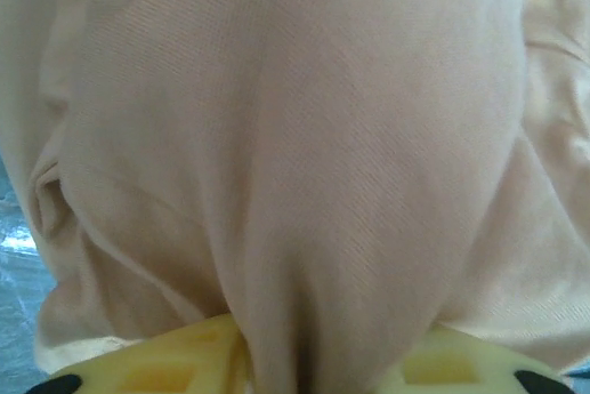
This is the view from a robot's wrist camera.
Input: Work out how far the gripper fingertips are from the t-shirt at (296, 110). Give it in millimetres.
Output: approximately 48 millimetres
